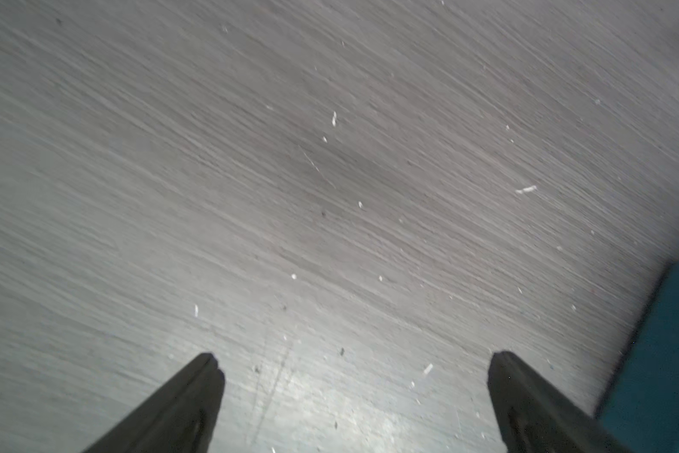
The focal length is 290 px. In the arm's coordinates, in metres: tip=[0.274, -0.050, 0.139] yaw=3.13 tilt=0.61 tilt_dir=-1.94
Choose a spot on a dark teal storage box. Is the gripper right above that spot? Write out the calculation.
Dark teal storage box: at (664, 378)
Where the gripper would land: (309, 296)
Offset right in the image ≈ 0.290 m
Offset up in the image ≈ -0.070 m
Image right, in the arm's axes = (cos(yaw), sin(yaw)) = (cos(3.13), sin(3.13)) = (-1.000, 0.012)
Image up, in the arm's axes = (-sin(yaw), cos(yaw)) = (-0.012, -1.000)
Move = offset right × image right + offset up × image up = 0.290 × (-1.000, 0.012) + (-0.070) × (-0.012, -1.000) = (-0.289, 0.073) m
Goal = tip + move = (0.274, -0.050) + (-0.289, 0.073) = (-0.015, 0.023) m
Length of the move = √((-0.289)² + 0.073²) = 0.298 m
Lined up (within 0.02 m)? 0.298 ≥ 0.02, so no
